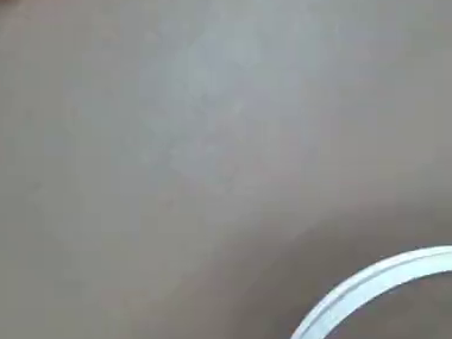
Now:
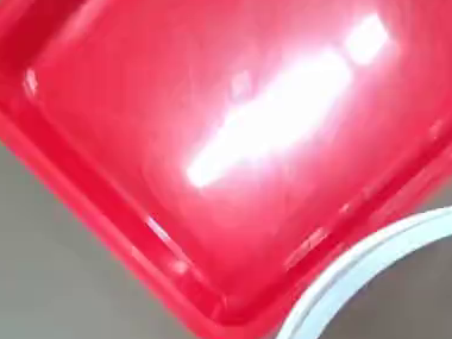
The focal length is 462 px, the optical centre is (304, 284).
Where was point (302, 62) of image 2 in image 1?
out of view
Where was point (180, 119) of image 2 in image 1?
out of view
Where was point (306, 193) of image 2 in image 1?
out of view
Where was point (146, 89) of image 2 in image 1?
out of view
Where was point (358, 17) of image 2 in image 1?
out of view
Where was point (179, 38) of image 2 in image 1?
out of view
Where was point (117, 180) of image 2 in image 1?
out of view
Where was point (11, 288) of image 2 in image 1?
out of view
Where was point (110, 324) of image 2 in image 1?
out of view
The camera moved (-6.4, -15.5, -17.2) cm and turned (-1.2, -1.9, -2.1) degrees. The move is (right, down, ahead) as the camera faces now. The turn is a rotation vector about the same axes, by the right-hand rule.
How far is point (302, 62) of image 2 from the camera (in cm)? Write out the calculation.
Same point in image 1: out of view, so can't triangulate
Depth ≈ 30.0 cm
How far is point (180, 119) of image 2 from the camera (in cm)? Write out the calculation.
Same point in image 1: out of view, so can't triangulate
Depth ≈ 31.0 cm
